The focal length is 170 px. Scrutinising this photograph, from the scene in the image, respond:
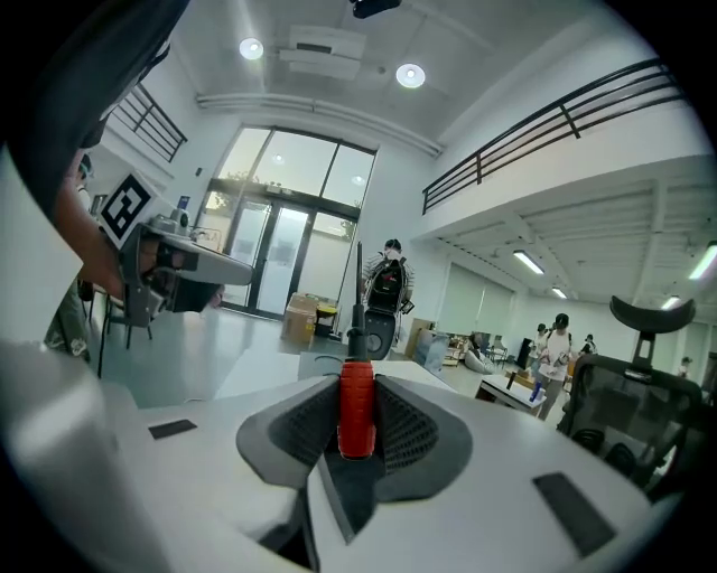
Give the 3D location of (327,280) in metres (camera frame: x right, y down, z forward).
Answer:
(-0.601, -0.222, 3.456)

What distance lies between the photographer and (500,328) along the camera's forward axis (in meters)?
4.377

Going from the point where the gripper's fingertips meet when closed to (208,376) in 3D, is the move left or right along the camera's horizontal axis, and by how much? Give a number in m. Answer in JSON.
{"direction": "left", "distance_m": 1.486}

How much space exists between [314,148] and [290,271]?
290.0 cm

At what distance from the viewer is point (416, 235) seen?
327.7 centimetres

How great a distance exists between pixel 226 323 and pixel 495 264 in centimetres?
630.8

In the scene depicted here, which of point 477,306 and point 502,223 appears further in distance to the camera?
point 477,306

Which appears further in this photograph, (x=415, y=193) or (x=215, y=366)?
(x=415, y=193)

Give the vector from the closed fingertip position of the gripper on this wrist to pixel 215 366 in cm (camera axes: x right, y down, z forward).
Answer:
(-154.9, 78.1, 134.6)

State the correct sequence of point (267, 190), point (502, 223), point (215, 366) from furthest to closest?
point (267, 190) > point (502, 223) > point (215, 366)

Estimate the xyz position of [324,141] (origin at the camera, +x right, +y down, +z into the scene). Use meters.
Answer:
(-0.757, -3.504, 3.156)

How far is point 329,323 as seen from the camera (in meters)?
3.230

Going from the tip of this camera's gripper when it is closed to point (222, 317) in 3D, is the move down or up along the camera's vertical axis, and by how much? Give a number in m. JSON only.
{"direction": "down", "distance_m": 0.436}

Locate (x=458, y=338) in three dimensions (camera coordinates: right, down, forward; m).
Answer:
(2.753, 1.283, 4.076)

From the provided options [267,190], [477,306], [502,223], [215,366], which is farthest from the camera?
[477,306]

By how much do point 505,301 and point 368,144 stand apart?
19.546 ft

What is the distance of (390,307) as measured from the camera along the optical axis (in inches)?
58.72

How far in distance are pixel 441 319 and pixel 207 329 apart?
15.592 feet

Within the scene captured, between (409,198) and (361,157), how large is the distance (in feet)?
4.992

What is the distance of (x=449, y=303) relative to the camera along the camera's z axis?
3.898m

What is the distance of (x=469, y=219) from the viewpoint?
2.032m

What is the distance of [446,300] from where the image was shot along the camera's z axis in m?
3.864

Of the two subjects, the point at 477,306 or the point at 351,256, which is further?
the point at 477,306

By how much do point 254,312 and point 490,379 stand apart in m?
3.960

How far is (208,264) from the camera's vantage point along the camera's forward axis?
0.161 m

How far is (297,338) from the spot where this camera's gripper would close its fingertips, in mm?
2822

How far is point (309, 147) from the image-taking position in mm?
3105
